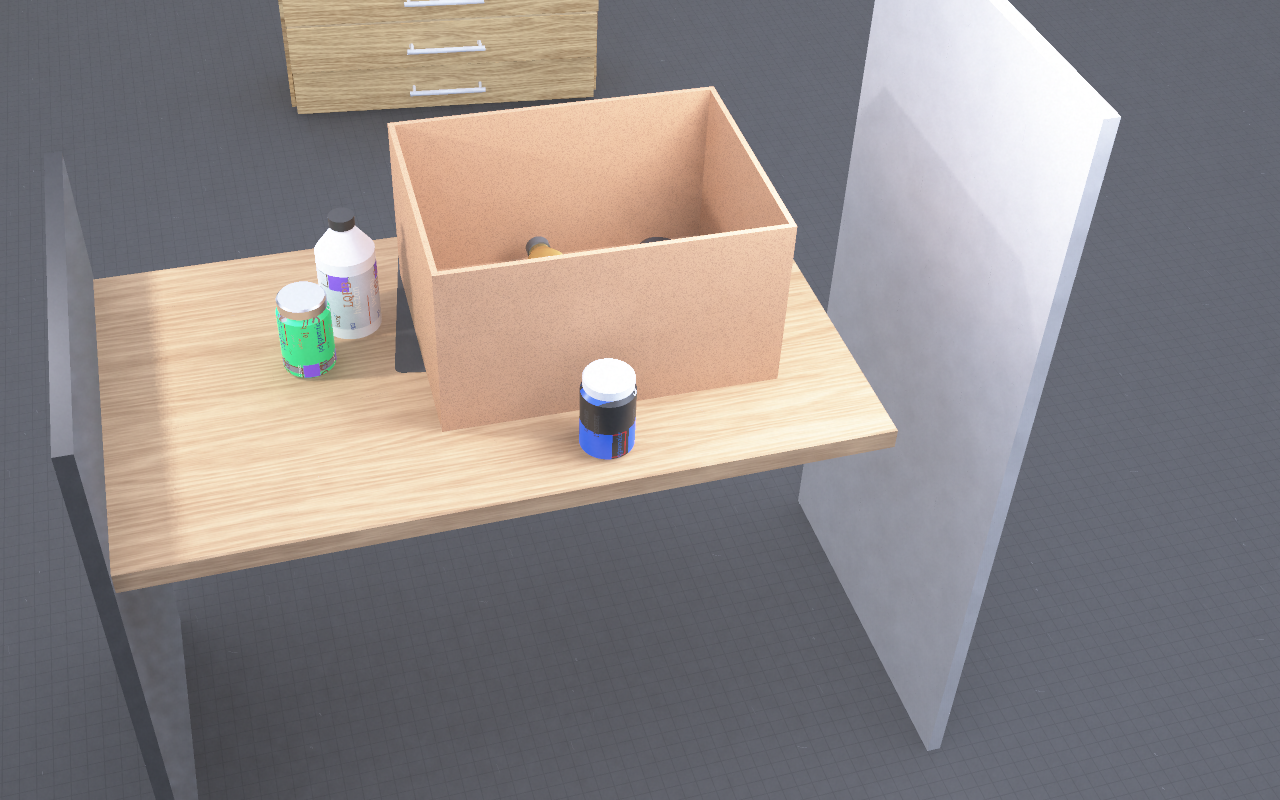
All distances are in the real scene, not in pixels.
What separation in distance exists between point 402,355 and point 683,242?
0.392 metres

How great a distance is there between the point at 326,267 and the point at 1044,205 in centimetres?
80.9

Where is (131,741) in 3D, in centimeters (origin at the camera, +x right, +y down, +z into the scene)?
(-72.8, 48.9, 219.1)

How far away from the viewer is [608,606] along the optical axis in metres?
2.411

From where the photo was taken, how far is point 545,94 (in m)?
3.498

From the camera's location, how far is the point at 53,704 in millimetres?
2234

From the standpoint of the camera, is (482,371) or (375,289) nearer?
(482,371)

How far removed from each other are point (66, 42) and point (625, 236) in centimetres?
222.3

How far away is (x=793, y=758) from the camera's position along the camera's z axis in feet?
7.260

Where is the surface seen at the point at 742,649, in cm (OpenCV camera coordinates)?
(15.8, 38.4, 235.8)

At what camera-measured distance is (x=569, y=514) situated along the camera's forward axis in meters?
2.556

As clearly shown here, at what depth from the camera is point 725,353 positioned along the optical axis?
176.1 cm

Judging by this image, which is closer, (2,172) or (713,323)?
(713,323)

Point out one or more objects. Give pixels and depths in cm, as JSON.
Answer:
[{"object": "bottle", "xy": [349, 276], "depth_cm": 177.3}]

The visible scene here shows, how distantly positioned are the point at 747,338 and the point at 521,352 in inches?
10.45

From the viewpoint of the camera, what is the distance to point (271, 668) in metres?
2.297

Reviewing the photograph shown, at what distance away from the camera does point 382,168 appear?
3.294 metres

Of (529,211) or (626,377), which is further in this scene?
(529,211)
